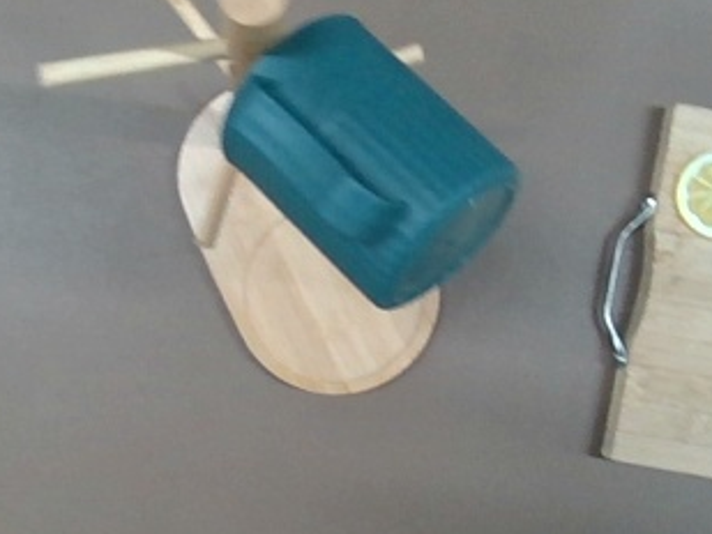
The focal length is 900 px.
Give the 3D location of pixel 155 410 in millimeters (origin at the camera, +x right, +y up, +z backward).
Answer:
(-135, -97, -589)

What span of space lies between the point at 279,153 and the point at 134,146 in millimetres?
304

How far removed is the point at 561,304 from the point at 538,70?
0.159 meters

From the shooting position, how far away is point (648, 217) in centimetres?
62.3

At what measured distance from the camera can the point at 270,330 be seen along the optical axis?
59.1cm

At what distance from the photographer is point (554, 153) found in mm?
625

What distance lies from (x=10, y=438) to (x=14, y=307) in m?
0.089

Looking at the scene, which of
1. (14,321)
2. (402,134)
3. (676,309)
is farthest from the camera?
(676,309)

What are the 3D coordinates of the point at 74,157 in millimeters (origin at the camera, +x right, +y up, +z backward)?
(-190, 74, -588)

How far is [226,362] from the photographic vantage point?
0.596 metres

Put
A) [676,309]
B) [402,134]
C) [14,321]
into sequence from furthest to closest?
[676,309]
[14,321]
[402,134]

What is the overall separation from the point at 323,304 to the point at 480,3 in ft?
0.754

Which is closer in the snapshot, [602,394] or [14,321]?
[14,321]

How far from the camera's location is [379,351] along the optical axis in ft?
1.967

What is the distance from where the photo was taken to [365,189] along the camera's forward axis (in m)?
0.309

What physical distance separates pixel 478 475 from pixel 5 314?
0.337 meters

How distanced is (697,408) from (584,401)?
0.233ft

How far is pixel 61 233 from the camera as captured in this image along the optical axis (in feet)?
1.919

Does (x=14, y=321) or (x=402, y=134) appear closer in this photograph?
(x=402, y=134)

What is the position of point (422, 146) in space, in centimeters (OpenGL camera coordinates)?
(2.3, 4.4, -33.2)

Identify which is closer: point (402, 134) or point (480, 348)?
point (402, 134)

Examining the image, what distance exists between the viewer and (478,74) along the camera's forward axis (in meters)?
0.621

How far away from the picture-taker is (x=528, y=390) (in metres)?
0.619
